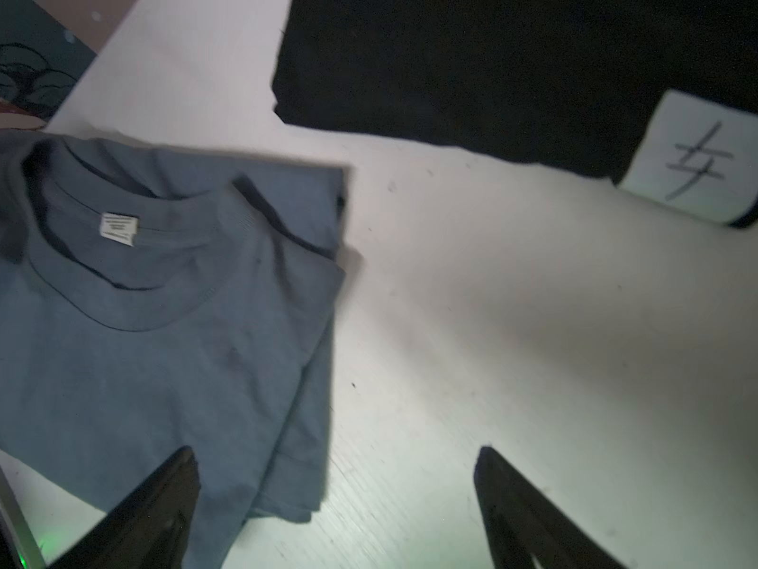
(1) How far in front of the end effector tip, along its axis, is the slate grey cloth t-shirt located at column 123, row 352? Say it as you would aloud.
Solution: four inches
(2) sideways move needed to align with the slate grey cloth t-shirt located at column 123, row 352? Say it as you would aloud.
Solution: left by five inches
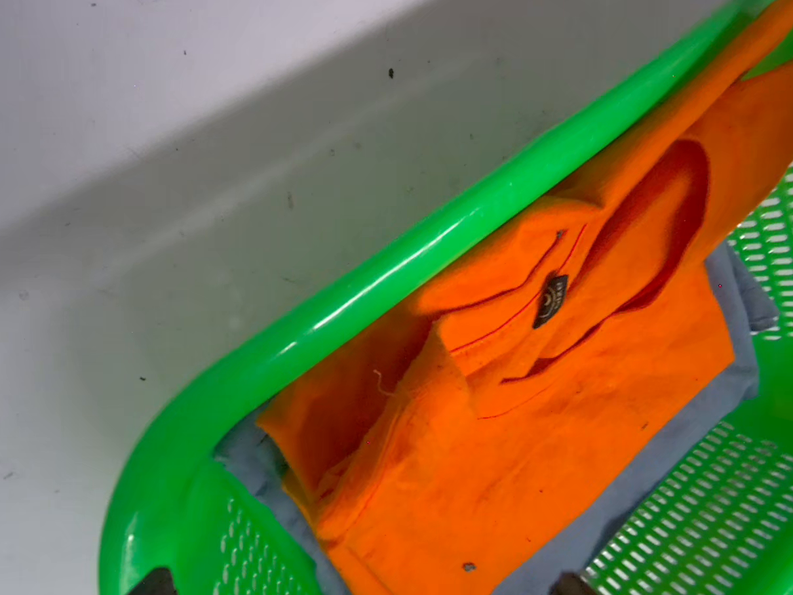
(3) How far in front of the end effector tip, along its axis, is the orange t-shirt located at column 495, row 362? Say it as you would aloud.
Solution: four inches
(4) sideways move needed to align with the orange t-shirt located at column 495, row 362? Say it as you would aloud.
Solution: right by two inches
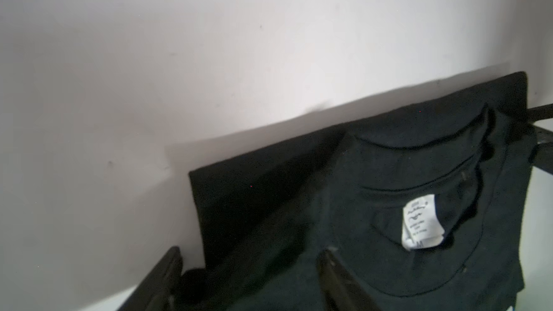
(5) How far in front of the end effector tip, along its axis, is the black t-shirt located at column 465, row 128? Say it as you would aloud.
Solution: three inches
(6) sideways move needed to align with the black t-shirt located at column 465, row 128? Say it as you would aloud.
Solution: right by six inches
